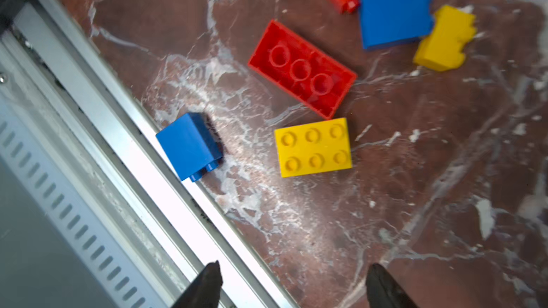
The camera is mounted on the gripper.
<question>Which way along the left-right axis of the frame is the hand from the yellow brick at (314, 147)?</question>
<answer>left</answer>
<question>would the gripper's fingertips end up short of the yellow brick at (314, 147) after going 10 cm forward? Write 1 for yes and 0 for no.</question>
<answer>0</answer>
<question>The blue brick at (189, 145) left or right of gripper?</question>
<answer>left</answer>
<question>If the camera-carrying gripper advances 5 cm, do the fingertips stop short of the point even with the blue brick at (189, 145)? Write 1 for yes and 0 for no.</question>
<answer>1</answer>
